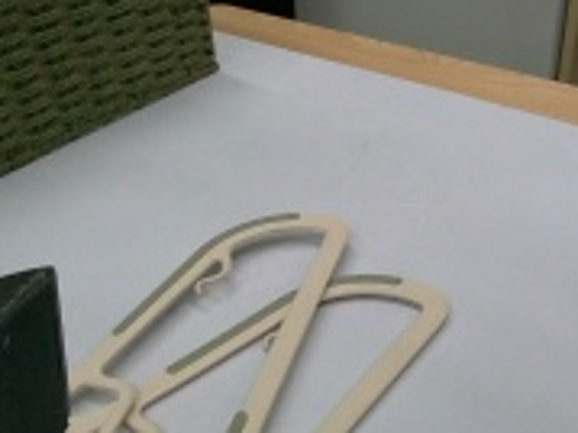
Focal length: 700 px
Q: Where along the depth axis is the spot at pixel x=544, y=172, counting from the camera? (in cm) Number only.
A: 41.2
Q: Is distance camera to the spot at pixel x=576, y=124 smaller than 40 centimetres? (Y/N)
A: N
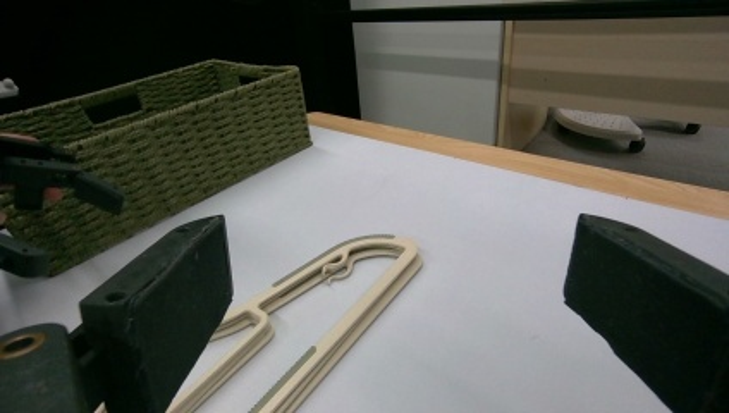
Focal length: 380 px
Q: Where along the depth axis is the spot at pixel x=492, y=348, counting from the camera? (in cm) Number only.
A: 25.9
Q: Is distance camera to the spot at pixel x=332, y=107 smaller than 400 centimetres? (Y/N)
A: Y
